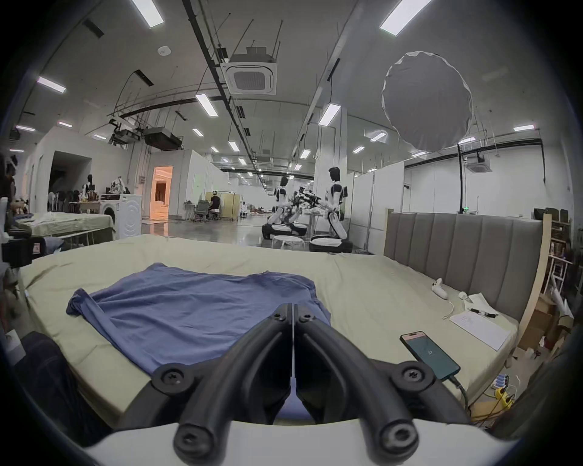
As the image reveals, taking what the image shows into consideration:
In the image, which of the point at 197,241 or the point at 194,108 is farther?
the point at 194,108

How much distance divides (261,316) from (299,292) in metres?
0.148

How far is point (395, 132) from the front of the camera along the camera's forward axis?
6380 mm

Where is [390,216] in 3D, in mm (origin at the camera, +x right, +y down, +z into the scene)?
(768, -132, 1204)

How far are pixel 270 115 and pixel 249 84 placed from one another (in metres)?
4.767

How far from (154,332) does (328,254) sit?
1096mm

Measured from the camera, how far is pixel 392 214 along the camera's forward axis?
1.164 m

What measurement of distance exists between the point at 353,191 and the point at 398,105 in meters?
3.516

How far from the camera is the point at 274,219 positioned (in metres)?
4.267

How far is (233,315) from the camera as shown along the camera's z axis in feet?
1.214

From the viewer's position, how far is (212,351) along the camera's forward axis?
9.31 inches

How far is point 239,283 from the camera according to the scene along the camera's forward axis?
0.548 metres

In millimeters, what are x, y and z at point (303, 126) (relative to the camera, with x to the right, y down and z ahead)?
(497, -4413, 6230)

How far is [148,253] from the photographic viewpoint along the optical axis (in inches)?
26.96

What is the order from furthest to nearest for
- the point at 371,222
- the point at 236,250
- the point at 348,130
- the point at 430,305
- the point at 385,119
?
the point at 348,130
the point at 385,119
the point at 371,222
the point at 236,250
the point at 430,305

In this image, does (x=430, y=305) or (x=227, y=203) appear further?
(x=227, y=203)

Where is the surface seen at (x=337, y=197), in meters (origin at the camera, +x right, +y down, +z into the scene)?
(0.722, -0.573, 2.629)

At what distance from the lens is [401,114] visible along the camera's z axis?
3.326 feet

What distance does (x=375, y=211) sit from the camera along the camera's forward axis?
3269mm

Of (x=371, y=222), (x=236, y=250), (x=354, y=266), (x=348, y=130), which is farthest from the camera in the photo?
(x=348, y=130)

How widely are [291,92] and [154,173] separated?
682.0 cm

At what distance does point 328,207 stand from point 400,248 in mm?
1687

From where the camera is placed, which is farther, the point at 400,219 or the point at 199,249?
the point at 400,219
